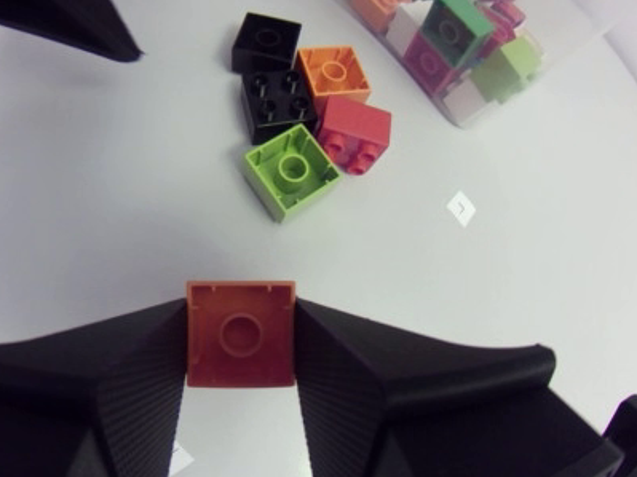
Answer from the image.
How far back from the lens is the spot at (x=10, y=361) (centimeters)? Return JSON.
=> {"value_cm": 3.3}
The spot at (x=387, y=107) or the orange brick at (x=240, y=331): which one is nearer the camera? Return JSON.
=> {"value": "orange brick at (x=240, y=331)"}
Any idea how far the orange brick at (x=240, y=331) is from the spot at (x=444, y=216) (centimeters)? Return JSON.
=> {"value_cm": 13.8}
Report the depth value at the spot at (x=94, y=252). (in centimeters) Return JSON.
=> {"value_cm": 14.7}
Is the spot at (x=415, y=153) more than 9 cm from where the picture was taken? Return JSON.
=> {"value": true}
